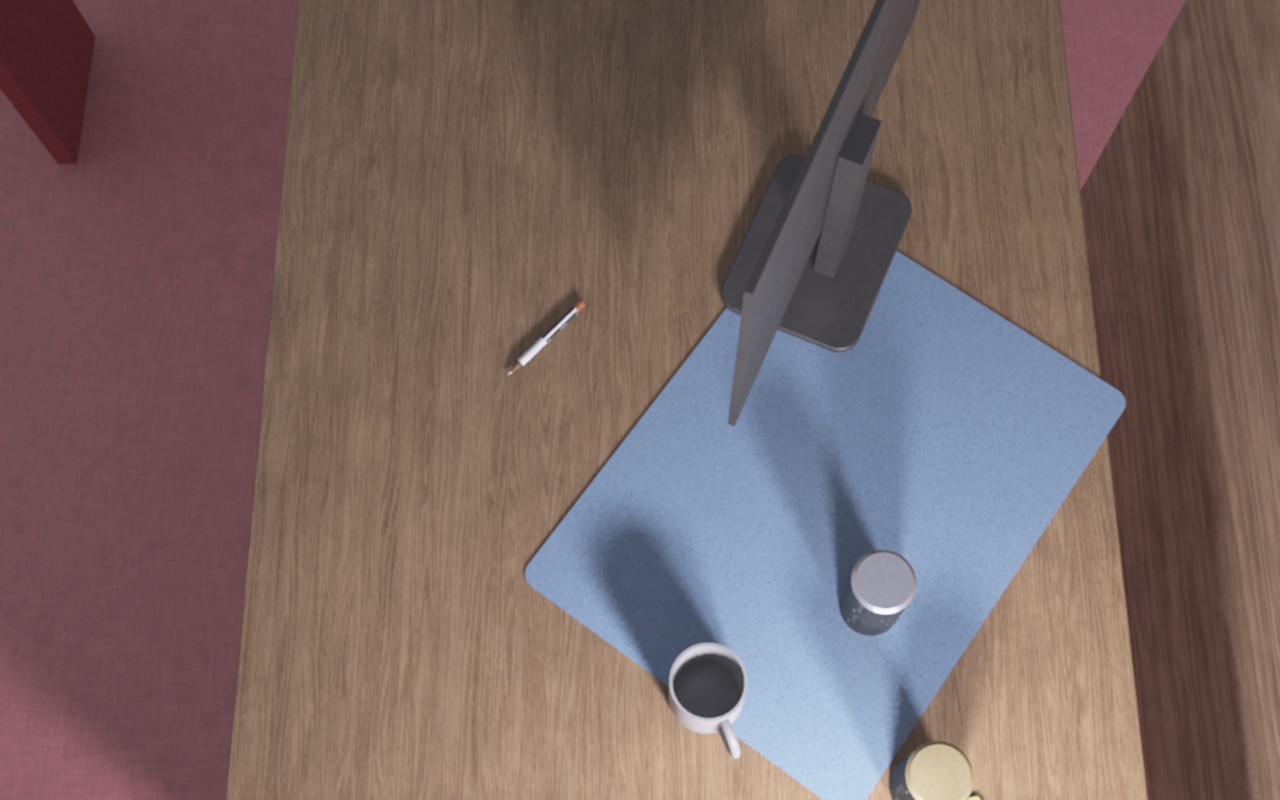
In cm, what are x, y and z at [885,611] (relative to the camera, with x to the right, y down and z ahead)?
(24.6, 21.2, 151.4)

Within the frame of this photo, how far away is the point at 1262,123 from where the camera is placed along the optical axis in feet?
5.63

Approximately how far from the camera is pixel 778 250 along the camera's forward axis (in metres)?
1.33

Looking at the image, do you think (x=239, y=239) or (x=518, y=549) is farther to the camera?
(x=239, y=239)

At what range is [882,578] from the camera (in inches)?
59.99

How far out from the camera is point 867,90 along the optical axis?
1543 mm

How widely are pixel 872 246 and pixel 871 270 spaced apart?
0.102ft

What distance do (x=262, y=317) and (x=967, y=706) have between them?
5.288 ft

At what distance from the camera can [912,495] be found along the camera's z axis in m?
1.68

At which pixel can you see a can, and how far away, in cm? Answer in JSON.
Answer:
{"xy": [877, 592], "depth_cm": 151.9}

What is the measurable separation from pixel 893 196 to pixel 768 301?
0.44 metres

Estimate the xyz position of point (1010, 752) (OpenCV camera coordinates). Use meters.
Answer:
(0.388, 0.369, 1.585)

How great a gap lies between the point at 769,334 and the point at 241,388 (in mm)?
1418

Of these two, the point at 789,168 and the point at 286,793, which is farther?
the point at 789,168

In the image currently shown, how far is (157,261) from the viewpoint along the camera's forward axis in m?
2.79

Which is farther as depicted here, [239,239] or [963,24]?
[239,239]

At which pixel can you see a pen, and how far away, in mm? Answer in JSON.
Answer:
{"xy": [548, 335], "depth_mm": 1744}

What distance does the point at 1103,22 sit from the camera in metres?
2.94

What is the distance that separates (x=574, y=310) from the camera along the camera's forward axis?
5.755 feet
